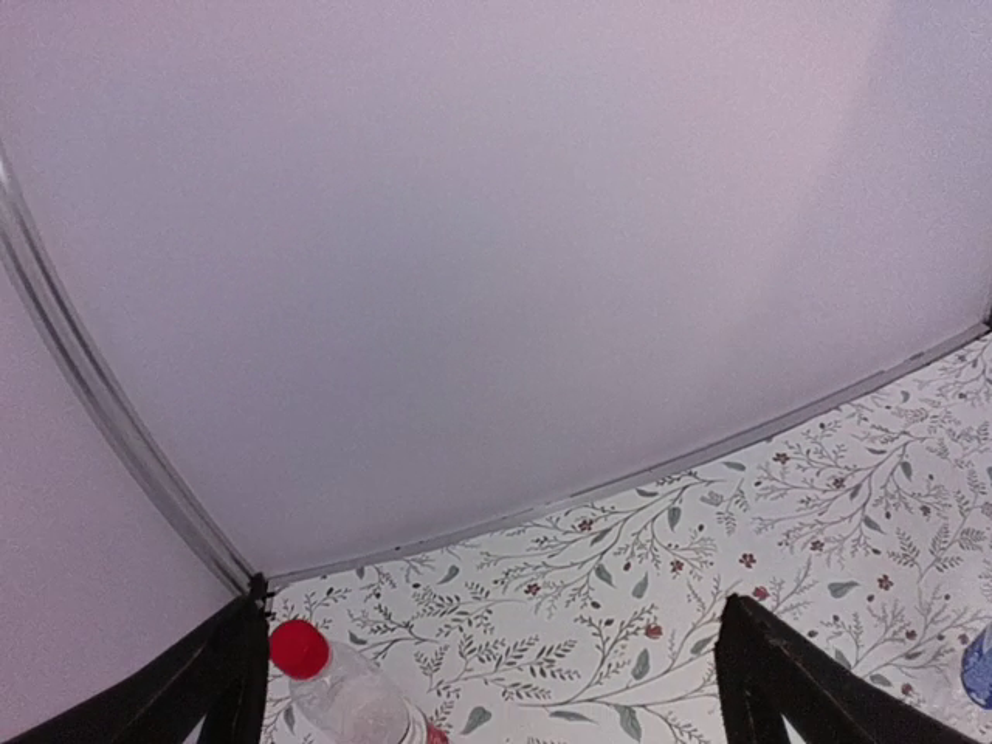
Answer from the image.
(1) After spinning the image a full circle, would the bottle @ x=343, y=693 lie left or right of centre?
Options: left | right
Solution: left
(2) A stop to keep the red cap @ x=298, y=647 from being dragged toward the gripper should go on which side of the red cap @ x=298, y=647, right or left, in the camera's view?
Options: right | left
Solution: right
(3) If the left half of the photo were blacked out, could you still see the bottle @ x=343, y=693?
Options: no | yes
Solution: no
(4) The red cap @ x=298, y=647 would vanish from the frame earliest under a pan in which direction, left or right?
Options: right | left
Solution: right
